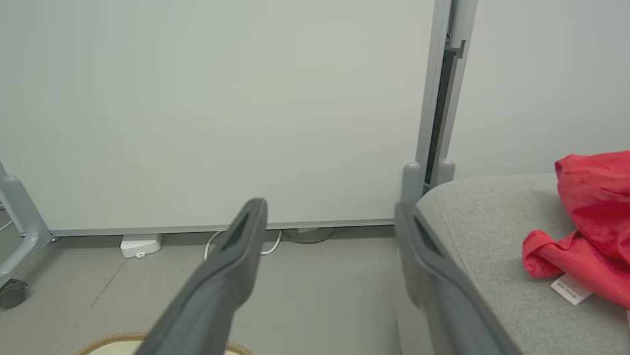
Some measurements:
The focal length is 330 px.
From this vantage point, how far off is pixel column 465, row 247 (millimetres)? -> About 345 mm.
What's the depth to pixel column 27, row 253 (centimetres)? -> About 78 cm.
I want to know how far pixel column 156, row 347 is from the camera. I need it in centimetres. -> About 6 cm.
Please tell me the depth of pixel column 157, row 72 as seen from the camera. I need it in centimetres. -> About 64 cm.
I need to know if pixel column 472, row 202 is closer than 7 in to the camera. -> No.
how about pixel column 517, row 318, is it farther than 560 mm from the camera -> No.
